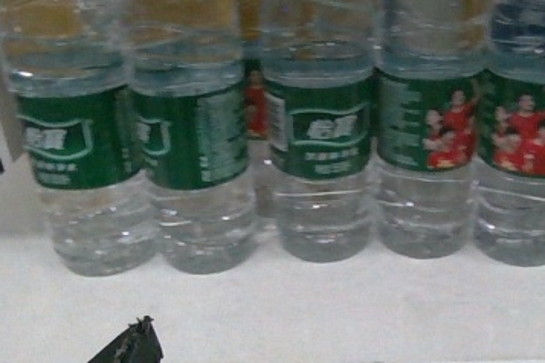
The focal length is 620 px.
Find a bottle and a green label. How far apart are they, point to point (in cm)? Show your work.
Bottle: pixel (54, 19), depth ≈ 30.4 cm
Green label: pixel (81, 145), depth ≈ 33.1 cm
Gap across the image ≈ 6.1 cm
Depth gap = 33.1 - 30.4 = 2.7 cm
Distance = √(gap across the image² + depth gap²) = √(6.1² + 2.7²) = 6.7 cm
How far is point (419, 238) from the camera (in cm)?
38.0
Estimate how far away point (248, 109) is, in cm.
38.1
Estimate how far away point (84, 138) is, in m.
0.330
